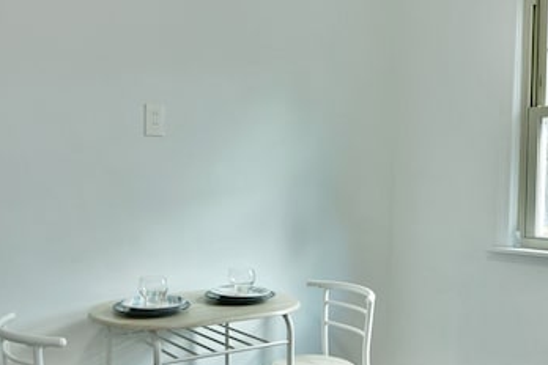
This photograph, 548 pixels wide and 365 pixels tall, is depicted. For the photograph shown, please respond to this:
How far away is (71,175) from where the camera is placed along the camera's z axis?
216cm

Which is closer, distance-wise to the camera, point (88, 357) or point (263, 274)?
point (88, 357)

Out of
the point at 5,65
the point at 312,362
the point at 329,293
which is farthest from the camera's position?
the point at 329,293

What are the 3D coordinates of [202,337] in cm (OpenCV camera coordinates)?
(-30, 65, 245)

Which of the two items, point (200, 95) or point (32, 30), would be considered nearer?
point (32, 30)

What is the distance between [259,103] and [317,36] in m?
0.46

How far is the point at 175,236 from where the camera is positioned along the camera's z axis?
2.41 metres

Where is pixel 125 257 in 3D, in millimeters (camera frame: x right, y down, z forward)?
(-579, 291, 2279)

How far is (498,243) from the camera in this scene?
268cm

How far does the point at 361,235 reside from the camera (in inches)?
120

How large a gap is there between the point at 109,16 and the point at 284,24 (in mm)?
822

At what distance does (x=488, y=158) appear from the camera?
9.00 feet

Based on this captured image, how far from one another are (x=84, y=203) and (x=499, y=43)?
73.7 inches

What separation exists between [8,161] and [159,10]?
2.77 ft

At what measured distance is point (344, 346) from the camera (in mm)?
2933

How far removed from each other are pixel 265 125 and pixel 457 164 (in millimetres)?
919

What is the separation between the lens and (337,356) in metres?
2.91

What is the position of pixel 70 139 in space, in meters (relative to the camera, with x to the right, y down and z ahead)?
(-0.75, -0.16, 2.16)

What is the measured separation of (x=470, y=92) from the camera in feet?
9.29

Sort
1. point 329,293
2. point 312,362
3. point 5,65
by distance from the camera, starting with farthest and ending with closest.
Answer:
point 329,293, point 312,362, point 5,65

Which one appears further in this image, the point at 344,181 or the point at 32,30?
the point at 344,181

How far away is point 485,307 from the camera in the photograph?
8.94 ft

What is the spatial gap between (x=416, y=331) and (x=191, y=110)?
5.16 feet
